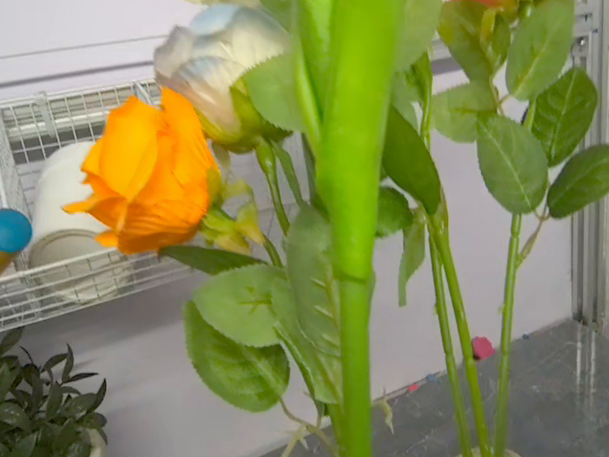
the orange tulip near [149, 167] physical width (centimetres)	5.3
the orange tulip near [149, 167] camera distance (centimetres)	22.8
